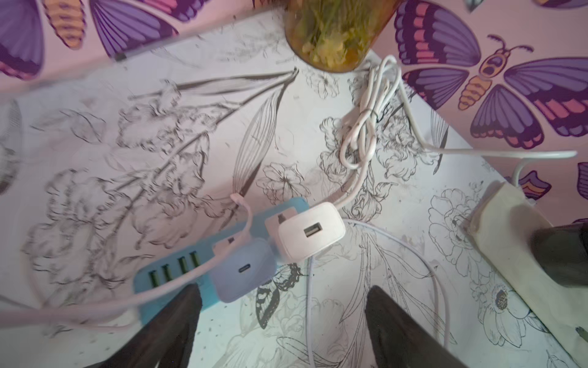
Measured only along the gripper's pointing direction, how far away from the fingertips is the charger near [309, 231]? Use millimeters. 48 millimeters
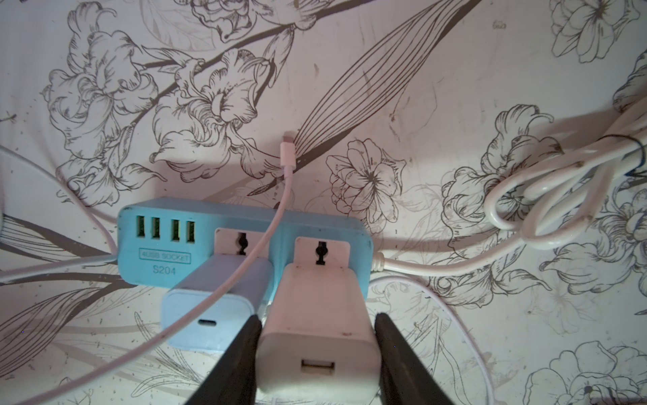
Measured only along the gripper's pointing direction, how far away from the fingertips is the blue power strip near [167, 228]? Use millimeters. 54 millimeters
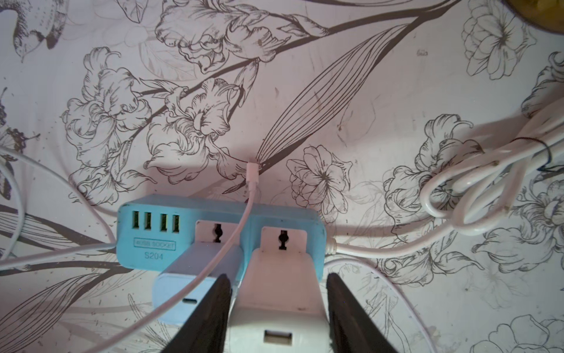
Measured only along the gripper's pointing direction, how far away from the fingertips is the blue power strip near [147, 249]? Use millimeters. 47 millimeters
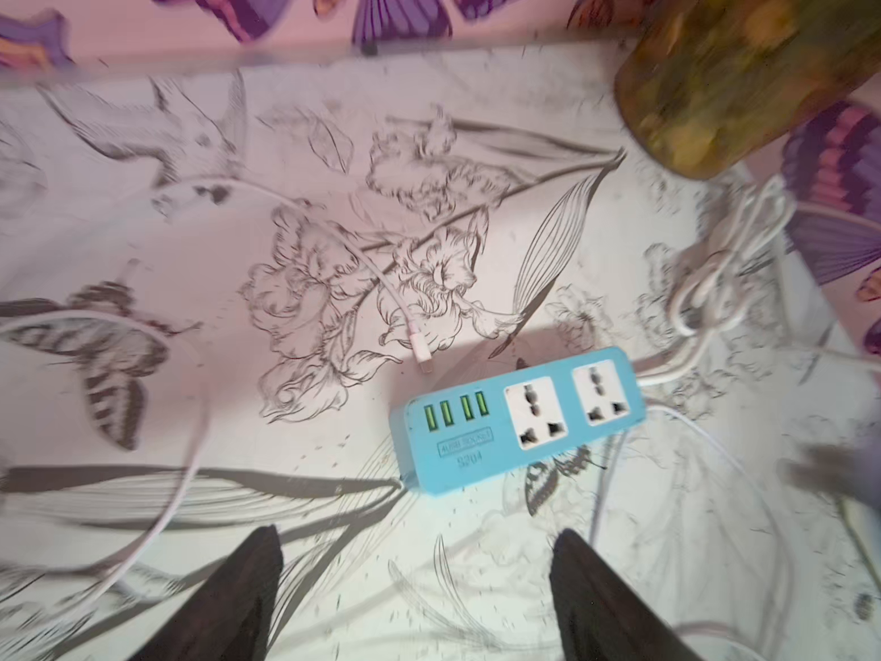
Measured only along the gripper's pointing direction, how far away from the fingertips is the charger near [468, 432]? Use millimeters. 98 millimeters
